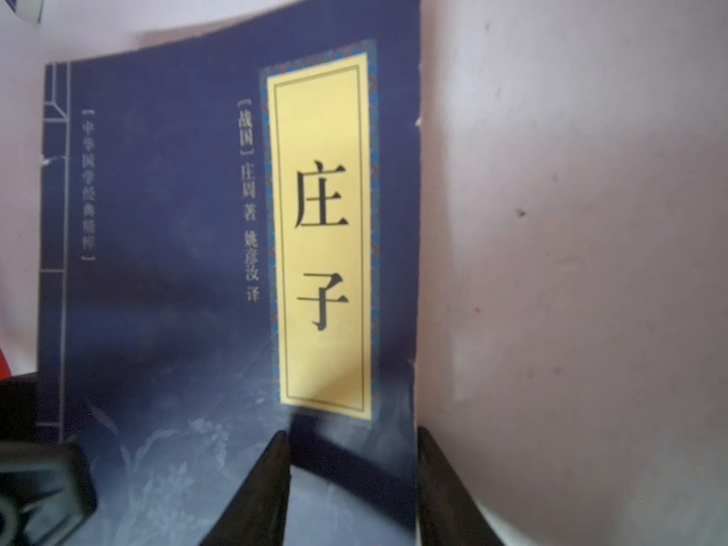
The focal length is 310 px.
Which image half, left or right, should the arm drop a lid in so it shares a side with the navy book?
a. left
b. right
a.
Pushing the navy book from its right side in the image, would it travel toward the edge or the middle of the photo?
a. the middle
b. the edge
b.
